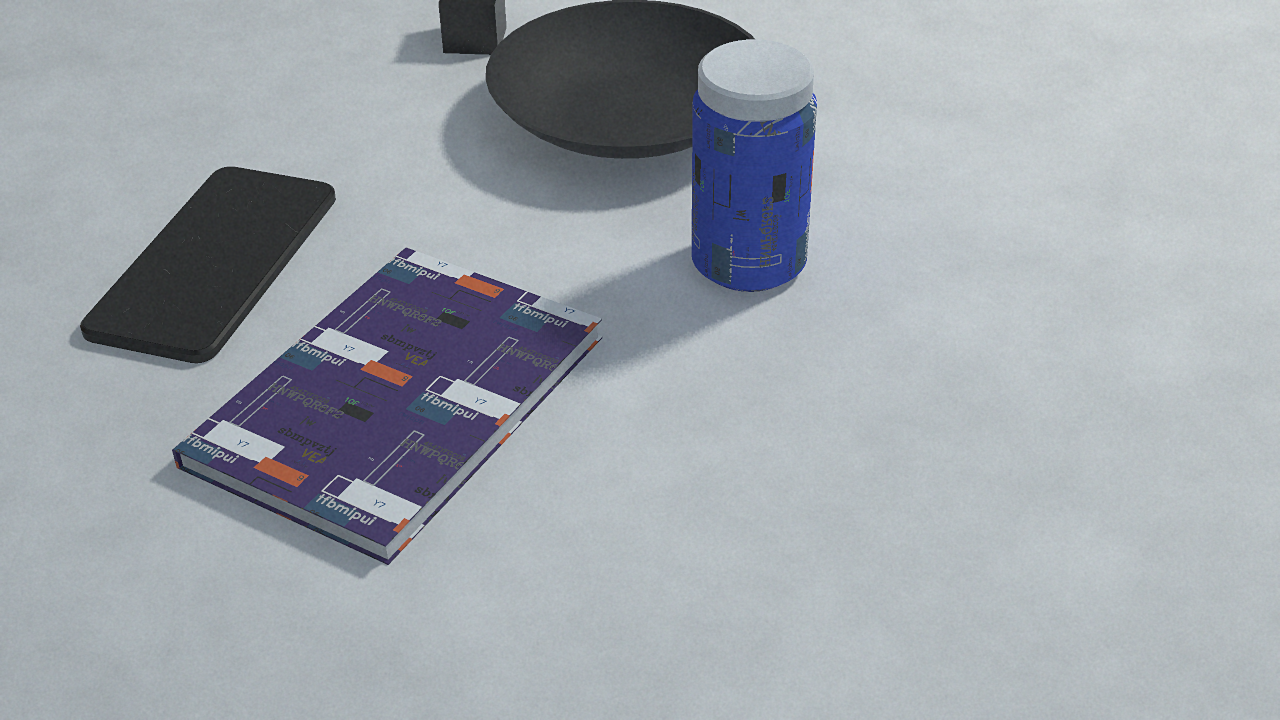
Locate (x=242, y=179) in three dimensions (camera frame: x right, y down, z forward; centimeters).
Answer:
(-22.6, -10.3, 95.3)

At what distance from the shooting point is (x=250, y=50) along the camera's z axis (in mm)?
1080

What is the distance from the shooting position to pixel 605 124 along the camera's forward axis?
100.0 centimetres

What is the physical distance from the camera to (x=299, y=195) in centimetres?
94.0

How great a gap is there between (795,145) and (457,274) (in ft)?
0.621

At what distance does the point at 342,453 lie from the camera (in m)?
0.773

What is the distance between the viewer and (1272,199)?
3.083 ft

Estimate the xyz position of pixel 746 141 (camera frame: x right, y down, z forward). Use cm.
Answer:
(5.2, -10.6, 81.5)

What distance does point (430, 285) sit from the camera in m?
0.869

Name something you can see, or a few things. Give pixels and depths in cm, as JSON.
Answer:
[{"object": "jar", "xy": [752, 164], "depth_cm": 82.3}, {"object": "cube", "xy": [472, 25], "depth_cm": 106.0}]

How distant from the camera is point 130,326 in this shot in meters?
0.853

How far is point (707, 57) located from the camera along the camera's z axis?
830mm

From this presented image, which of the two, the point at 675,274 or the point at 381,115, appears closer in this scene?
the point at 675,274

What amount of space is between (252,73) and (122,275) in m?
0.221

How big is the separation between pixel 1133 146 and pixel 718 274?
28.3 cm

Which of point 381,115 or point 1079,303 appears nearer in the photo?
point 1079,303

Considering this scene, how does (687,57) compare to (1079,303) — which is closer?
(1079,303)

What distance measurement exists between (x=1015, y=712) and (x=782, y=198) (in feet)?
0.950
